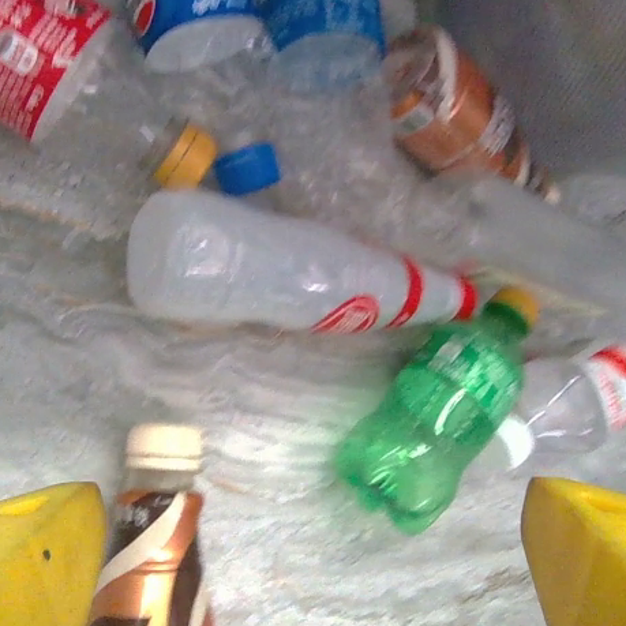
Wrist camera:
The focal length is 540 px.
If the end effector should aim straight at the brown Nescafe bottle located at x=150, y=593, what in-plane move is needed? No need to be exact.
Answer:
2 inches left and 4 inches down
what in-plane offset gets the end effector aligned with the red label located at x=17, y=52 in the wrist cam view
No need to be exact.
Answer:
4 inches left and 3 inches up
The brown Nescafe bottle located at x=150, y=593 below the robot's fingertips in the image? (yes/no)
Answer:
yes
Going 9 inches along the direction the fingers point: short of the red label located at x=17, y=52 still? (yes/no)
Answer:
no
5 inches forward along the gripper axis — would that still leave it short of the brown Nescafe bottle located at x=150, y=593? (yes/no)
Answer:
no
